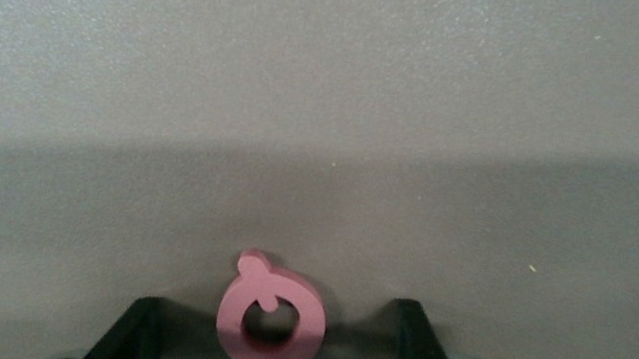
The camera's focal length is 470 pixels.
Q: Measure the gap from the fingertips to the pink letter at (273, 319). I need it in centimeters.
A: 2.0 cm
